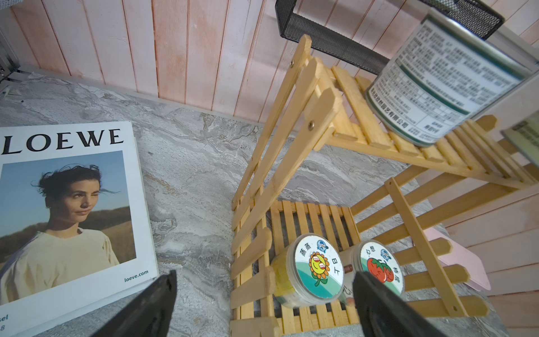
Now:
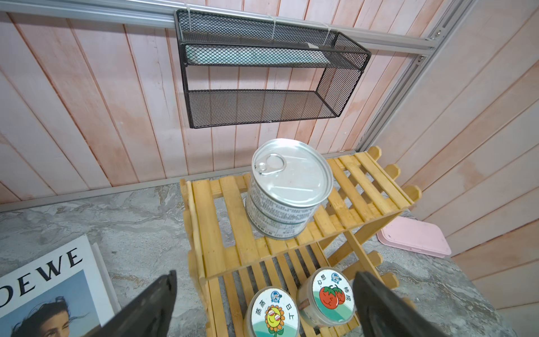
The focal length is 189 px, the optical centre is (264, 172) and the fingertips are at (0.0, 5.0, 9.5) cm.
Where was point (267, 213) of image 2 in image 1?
[430, 82]
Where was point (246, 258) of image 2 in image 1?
[375, 138]
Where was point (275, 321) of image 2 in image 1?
[319, 268]
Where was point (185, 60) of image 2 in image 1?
out of view
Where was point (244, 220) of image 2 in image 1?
[366, 107]
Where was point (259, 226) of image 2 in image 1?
[392, 113]
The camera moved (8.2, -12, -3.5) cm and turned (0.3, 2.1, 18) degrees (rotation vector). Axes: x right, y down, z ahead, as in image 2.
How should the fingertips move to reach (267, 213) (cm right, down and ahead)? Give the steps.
In image 1: (430, 82)
Lens distortion: small
Without the rotation = (430, 82) rotated by (-0.3, -2.1, -18) degrees = (384, 41)
Parallax in y = 41 - 213 = -172 px
Pixels from centre = 41 - 172 = -131 px
Depth = (focal length * move down - pixels from centre * move ahead) / parallax = (189 * (-12) - (-131) * (-3.5)) / (-172) = (-2268 - 458.5) / (-172) = -2726.5 / (-172) = 15.9 cm
Right of the camera ≈ 0.2 cm
Down from the camera ≈ 3.2 cm
Offset = (right, down, depth) - fingertips = (0.2, 3.2, 15.9) - (0.0, 5.0, 9.5) = (0.2, -1.8, 6.4) cm
Is that point where the fingertips would close? no
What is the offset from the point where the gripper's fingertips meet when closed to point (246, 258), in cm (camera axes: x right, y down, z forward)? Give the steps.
In image 1: (375, 138)
Lens distortion: small
Without the rotation = (375, 138) rotated by (-0.3, -2.1, -18) degrees = (351, 109)
Parallax in y = 109 - 258 = -149 px
Pixels from centre = 109 - 172 = -63 px
Depth = (focal length * move down - pixels from centre * move ahead) / parallax = (189 * (-12) - (-63) * (-3.5)) / (-149) = (-2268 - 220.5) / (-149) = -2488.5 / (-149) = 16.7 cm
Right of the camera ≈ -1.6 cm
Down from the camera ≈ 7.2 cm
Offset = (right, down, depth) - fingertips = (-1.6, 7.2, 16.7) - (0.0, 5.0, 9.5) = (-1.6, 2.2, 7.2) cm
Is that point where the fingertips would close? no
